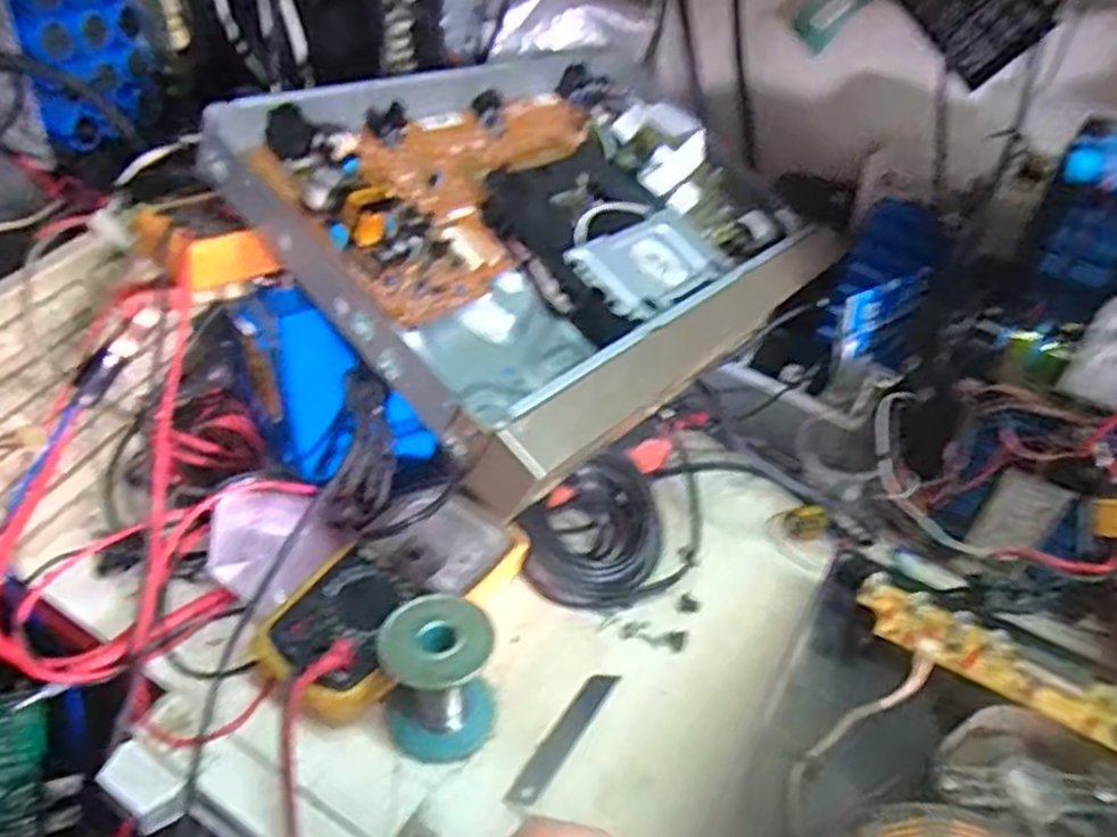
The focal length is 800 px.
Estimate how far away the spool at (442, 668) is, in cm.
44.4
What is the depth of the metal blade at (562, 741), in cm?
46.3
